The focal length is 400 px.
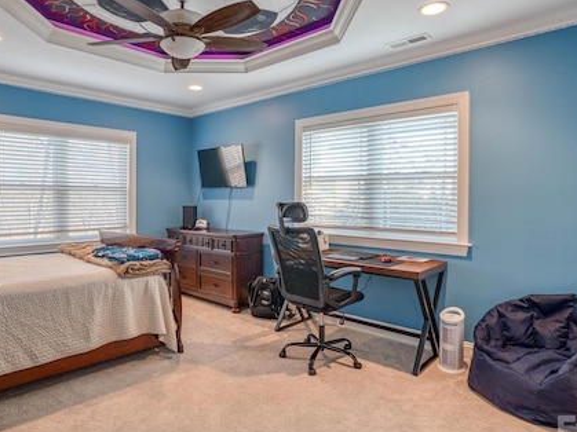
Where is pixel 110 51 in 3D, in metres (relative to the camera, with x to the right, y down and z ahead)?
(-1.60, -1.48, 3.40)

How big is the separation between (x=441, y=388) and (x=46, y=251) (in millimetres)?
4014

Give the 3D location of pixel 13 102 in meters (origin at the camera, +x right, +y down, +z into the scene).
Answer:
(-2.90, -1.19, 3.93)

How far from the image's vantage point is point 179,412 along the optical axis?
2.33m

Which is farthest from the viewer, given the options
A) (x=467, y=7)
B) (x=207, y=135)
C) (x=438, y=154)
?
(x=207, y=135)

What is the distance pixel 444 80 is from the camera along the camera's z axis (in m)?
3.38

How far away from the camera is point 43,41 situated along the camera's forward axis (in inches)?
121

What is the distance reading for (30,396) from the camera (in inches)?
96.1

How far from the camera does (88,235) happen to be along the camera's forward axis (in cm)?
465

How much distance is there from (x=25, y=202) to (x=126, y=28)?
2284 mm

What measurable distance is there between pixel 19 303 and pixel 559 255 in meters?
3.60

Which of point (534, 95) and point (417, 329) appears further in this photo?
point (417, 329)

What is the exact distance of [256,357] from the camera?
3.15 metres

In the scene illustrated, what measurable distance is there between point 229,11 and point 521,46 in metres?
2.19

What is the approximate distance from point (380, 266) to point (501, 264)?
0.89m

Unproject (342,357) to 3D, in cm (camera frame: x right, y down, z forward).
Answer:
(41, 111, 323)

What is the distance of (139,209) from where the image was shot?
513 cm

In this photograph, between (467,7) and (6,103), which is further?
(6,103)

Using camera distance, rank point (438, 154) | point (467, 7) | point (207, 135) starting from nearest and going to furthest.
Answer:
point (467, 7) → point (438, 154) → point (207, 135)

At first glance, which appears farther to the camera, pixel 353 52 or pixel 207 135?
pixel 207 135

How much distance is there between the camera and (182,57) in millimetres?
2737

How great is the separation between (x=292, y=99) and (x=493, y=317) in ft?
9.53

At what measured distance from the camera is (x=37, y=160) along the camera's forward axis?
4184mm
